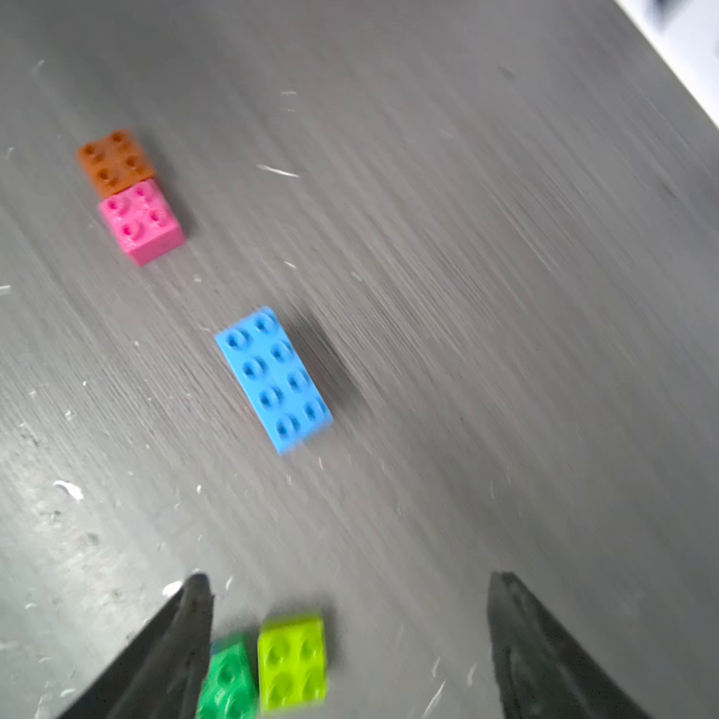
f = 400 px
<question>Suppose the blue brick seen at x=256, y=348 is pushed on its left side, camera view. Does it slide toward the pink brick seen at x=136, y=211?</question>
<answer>no</answer>
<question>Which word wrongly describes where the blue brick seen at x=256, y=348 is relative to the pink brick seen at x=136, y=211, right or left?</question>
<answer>left</answer>
